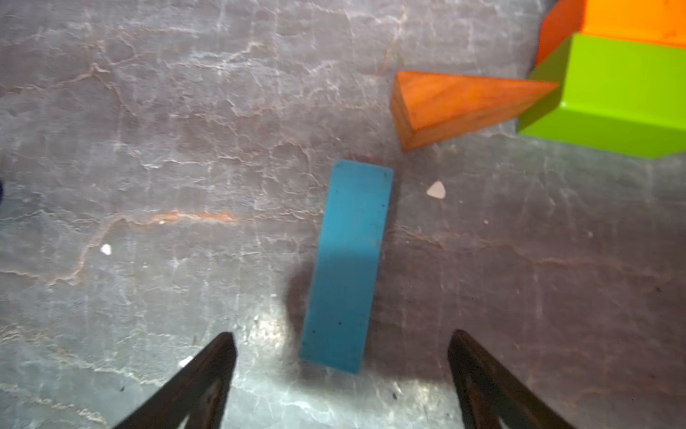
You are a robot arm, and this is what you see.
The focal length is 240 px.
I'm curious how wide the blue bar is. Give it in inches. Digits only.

1.1

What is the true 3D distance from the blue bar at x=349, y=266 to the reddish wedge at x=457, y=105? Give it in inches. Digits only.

3.1

